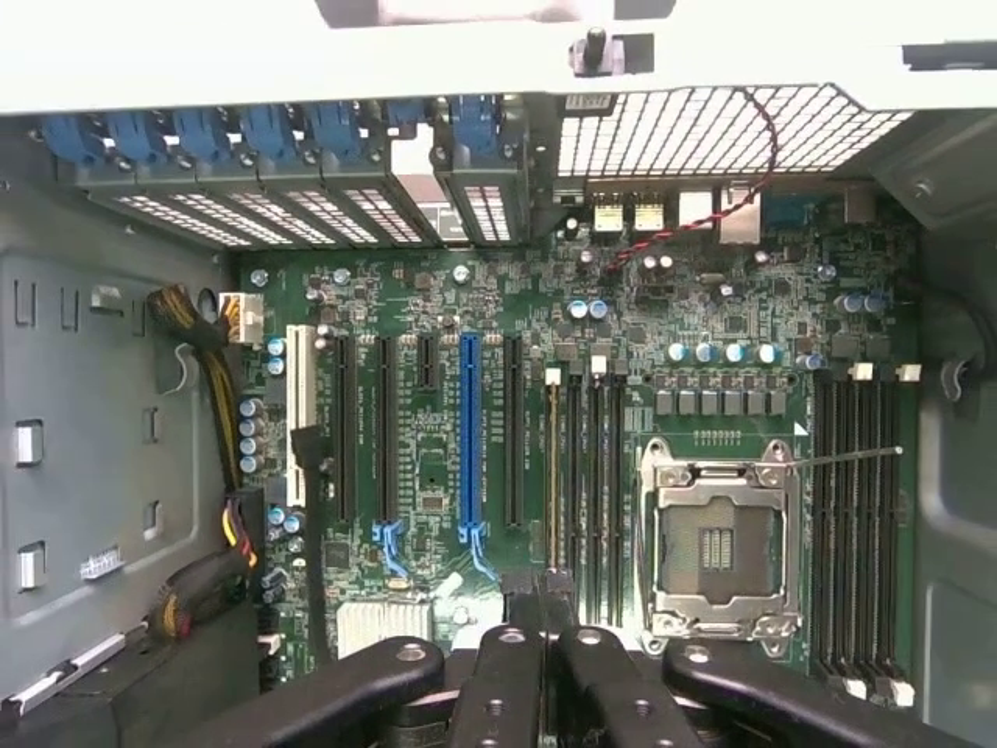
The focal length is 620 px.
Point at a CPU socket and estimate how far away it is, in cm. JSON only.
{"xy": [722, 518], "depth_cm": 28.6}
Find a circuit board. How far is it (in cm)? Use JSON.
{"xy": [694, 349], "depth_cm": 28.8}
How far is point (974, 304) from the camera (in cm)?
24.8
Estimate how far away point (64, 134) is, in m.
0.18
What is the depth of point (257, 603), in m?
0.30
